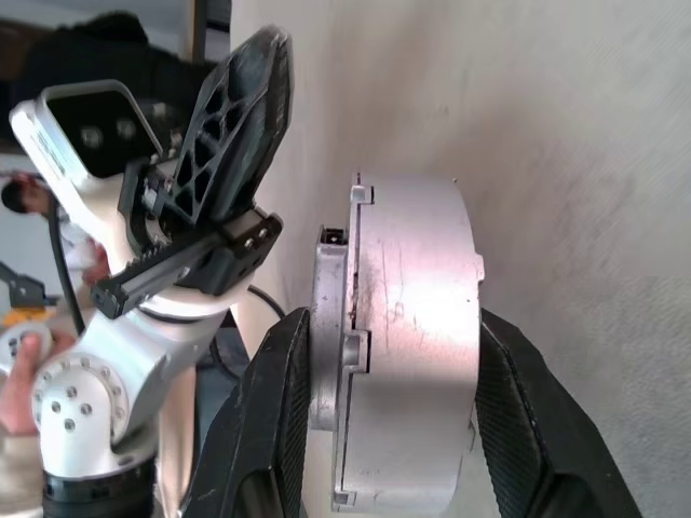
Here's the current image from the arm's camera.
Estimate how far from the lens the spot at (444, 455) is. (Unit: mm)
It's 83 mm away.
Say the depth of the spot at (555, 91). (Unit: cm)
I'd say 12.0 cm.
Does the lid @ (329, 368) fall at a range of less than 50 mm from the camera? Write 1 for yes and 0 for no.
0
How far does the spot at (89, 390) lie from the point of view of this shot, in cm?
Roughly 21.0 cm.
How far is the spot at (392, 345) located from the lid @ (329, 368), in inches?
About 0.8 in apart.
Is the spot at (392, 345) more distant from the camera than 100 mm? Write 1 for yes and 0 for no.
0
